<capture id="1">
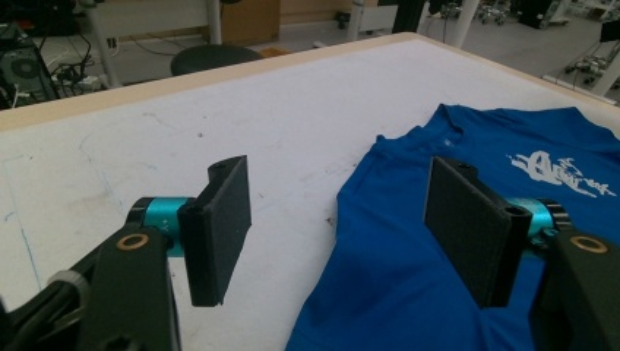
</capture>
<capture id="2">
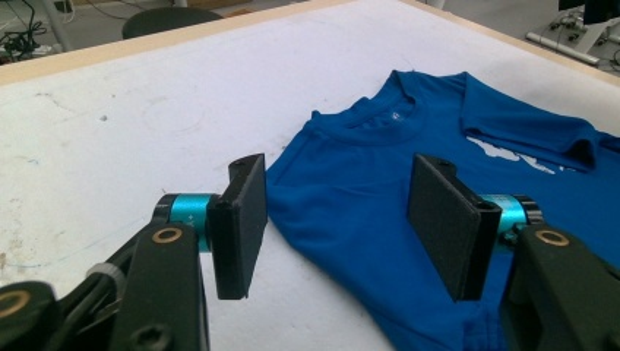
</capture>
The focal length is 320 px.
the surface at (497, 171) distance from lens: 26.4 centimetres.
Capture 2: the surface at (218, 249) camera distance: 7.9 centimetres.
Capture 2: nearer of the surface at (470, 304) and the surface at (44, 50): The surface at (470, 304).
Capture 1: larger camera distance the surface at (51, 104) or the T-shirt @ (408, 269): The surface at (51, 104).
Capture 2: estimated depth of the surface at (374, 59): 38.7 centimetres.
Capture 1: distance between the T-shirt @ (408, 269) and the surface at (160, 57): 213.5 centimetres.
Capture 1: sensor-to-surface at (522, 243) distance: 7.2 centimetres.
